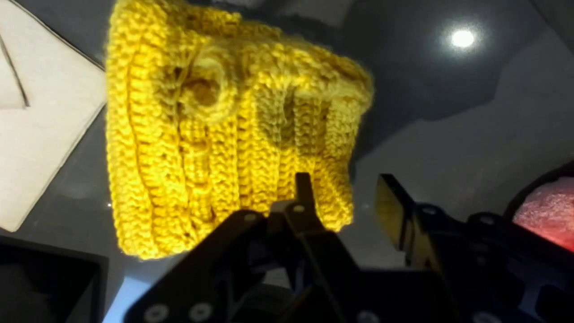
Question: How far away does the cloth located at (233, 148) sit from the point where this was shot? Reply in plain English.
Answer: The range from the camera to the cloth located at (233, 148) is 7 in.

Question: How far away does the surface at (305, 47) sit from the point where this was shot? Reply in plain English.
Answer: The range from the camera to the surface at (305, 47) is 7 in.

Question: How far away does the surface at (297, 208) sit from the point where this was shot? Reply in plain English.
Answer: The range from the camera to the surface at (297, 208) is 5 in.

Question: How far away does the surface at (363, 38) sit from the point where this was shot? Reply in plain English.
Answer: The range from the camera to the surface at (363, 38) is 8 in.

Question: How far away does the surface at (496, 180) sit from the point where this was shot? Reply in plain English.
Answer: The range from the camera to the surface at (496, 180) is 10 in.

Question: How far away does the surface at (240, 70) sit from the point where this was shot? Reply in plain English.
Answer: The range from the camera to the surface at (240, 70) is 6 in.

